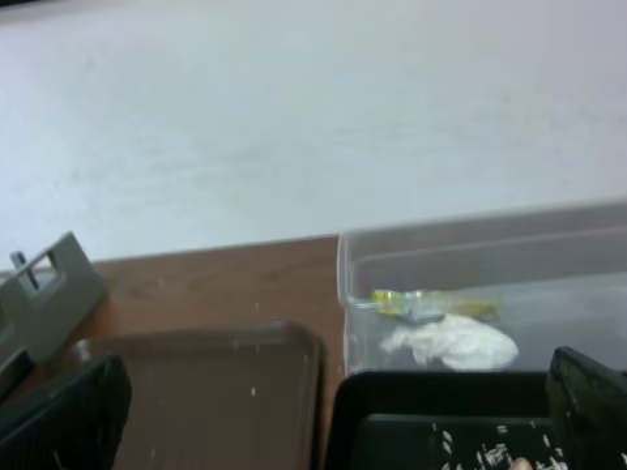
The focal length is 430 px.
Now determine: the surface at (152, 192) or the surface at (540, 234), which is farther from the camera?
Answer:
The surface at (152, 192).
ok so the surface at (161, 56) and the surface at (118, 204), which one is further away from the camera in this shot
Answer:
The surface at (118, 204).
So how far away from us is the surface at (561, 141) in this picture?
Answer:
~56.8 centimetres.
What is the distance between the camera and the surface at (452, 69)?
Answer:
~53.9 centimetres.
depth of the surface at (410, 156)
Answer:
~59.1 centimetres.
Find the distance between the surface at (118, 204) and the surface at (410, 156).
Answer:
~44.3 centimetres.
